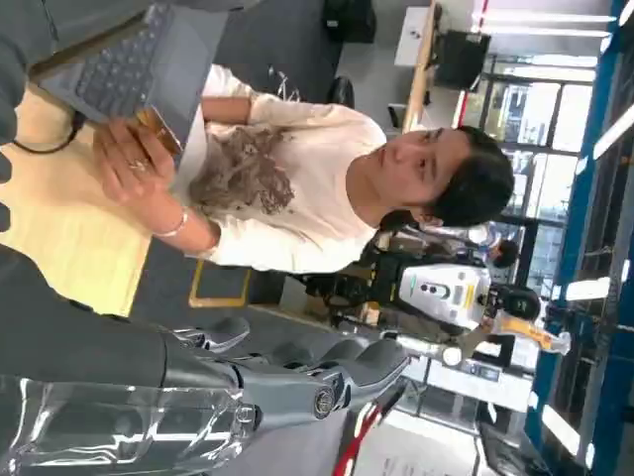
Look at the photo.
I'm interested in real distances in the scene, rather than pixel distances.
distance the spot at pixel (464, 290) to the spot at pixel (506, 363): 4.31 meters
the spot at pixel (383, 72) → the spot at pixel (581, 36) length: 2.92 meters
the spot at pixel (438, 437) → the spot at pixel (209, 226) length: 6.64 meters
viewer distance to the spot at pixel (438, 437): 6.32 meters
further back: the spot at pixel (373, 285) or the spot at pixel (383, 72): the spot at pixel (383, 72)
